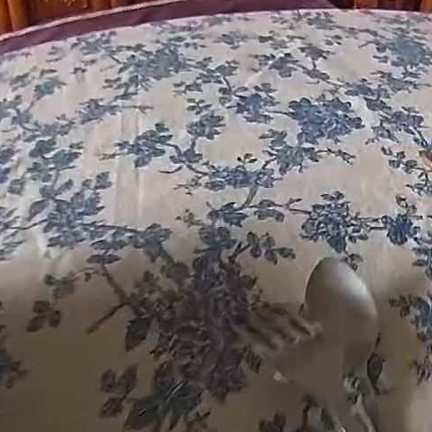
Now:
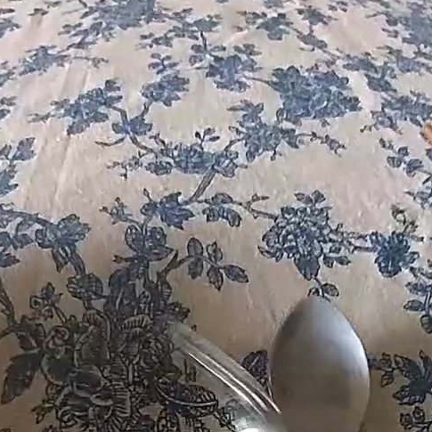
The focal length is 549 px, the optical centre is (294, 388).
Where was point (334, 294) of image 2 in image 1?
[359, 260]
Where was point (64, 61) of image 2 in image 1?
[115, 110]
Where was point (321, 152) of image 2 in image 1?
[337, 163]
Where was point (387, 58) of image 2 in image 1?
[380, 81]
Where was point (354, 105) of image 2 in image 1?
[358, 124]
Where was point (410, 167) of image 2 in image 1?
[407, 166]
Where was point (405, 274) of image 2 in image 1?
[411, 242]
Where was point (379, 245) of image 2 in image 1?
[388, 224]
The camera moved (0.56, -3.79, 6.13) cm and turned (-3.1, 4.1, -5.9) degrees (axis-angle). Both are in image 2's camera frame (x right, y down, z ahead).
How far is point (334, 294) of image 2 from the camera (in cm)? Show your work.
In image 1: (359, 260)
Lens distortion: small
Corrected for the turn = (359, 260) rotated by (3.1, -4.1, 5.9) degrees = (335, 235)
Disparity in y = 235 - 294 = -59 px
Pixels from centre = 235 - 388 = -153 px
Depth = (focal length * move down - pixels from centre * move ahead) / disparity = (549 * (-3.79) - (-153) * 6.13) / (-59) = (-2080.71 - (-937.89)) / (-59) = -1142.82 / (-59) = 19.4 cm
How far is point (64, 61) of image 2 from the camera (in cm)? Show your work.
In image 1: (115, 110)
Lens distortion: too large to triangulate
Estimated depth: about 25.8 cm
